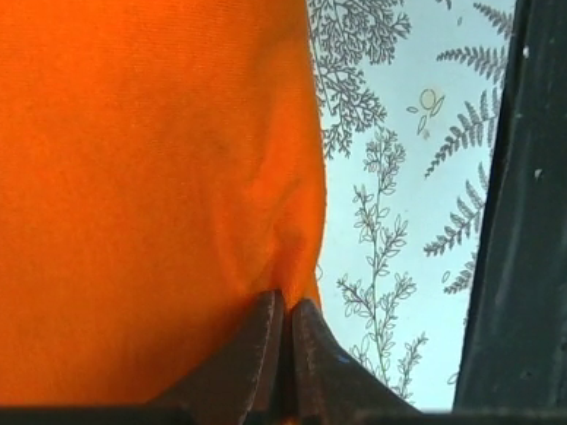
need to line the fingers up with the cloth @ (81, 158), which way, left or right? left
